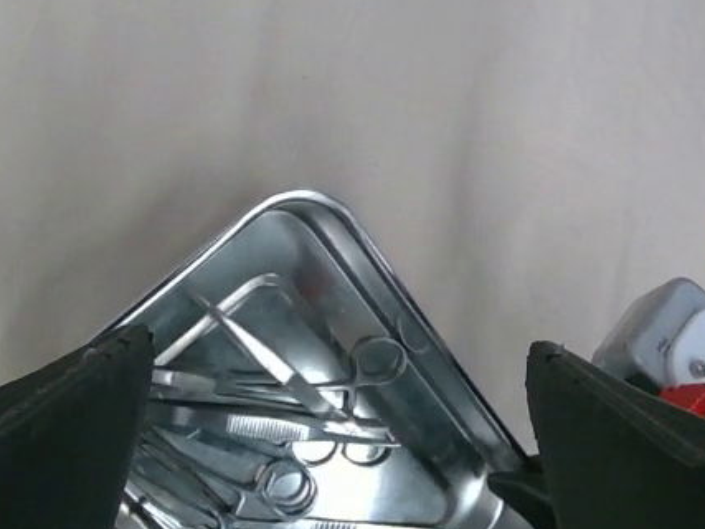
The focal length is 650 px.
Could you check if the instruments @ (289, 435) is closer to the camera than 50cm? Return a boolean.
=> True
How far would I have to move to get from pixel (187, 73) to the instruments @ (289, 435) in a straight line? Reply in plain English.
=> I get 17.9cm.
Need depth of pixel (294, 152) from the camera. Reply in plain English.
=> It's 32.4cm away.
distance camera pixel (694, 81)
Reply in plain English.
=> Pixel (694, 81) sits about 48.1cm away.
Pixel (628, 232) — depth? Reply in plain English.
=> Roughly 45.2cm.
What is the true 3D distance from pixel (415, 276) to pixel (628, 232)? Reply in plain English.
=> 18.2cm or so.
Which one is closer to the lens, pixel (415, 276) or pixel (187, 73), in this image? Reply in plain English.
=> That would be pixel (187, 73).
